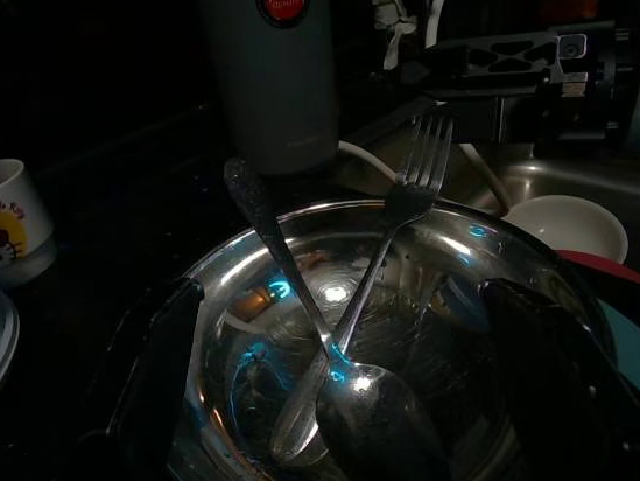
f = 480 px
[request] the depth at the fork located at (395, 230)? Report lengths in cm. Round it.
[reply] 21 cm
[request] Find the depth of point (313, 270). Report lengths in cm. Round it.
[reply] 21 cm
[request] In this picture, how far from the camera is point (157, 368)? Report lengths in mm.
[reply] 81 mm
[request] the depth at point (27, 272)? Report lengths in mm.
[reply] 381 mm
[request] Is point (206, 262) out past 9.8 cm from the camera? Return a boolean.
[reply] true
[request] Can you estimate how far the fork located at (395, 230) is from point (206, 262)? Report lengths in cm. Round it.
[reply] 8 cm
